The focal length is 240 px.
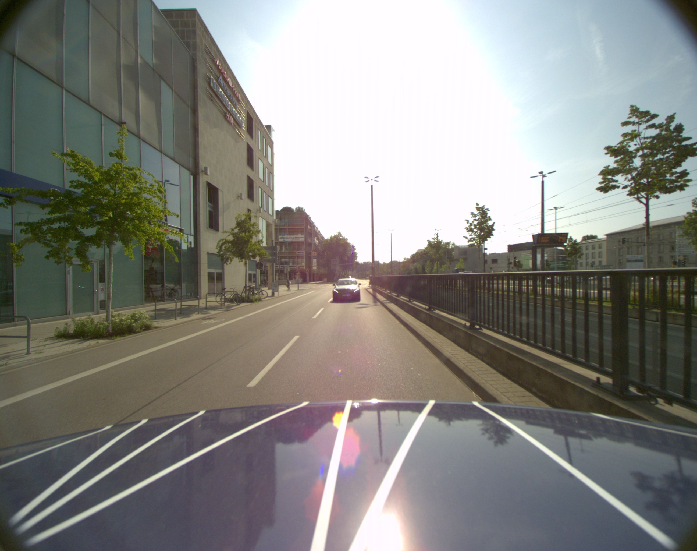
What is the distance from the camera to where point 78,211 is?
691cm

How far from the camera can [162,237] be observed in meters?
8.89

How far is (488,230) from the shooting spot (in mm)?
17458

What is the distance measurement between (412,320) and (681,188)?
9003 millimetres

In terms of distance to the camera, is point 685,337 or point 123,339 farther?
point 123,339

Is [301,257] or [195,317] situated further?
[301,257]

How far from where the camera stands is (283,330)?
8.08 m

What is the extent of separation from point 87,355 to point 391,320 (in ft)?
27.9

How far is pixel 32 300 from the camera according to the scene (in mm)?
8664

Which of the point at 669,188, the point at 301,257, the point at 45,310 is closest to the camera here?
the point at 669,188

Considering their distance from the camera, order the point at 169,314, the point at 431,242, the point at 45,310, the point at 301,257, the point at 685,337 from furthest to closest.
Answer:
the point at 301,257, the point at 431,242, the point at 169,314, the point at 45,310, the point at 685,337

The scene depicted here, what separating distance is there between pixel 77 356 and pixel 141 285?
8.65m

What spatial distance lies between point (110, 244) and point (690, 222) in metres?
33.4

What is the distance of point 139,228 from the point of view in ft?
25.9

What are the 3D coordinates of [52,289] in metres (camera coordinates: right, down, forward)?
(-11.23, 0.44, 9.25)

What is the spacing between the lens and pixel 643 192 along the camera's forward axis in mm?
7069

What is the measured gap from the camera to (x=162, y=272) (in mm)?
14498

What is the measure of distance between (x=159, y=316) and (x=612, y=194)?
1827 cm

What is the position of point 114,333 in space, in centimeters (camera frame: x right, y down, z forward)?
(-705, 165, 733)

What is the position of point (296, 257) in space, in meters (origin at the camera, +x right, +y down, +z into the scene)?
(-15.99, -6.10, 72.74)

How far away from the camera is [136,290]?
42.0 ft

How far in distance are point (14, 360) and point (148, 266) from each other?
14.5 meters

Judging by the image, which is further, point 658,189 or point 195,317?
point 195,317
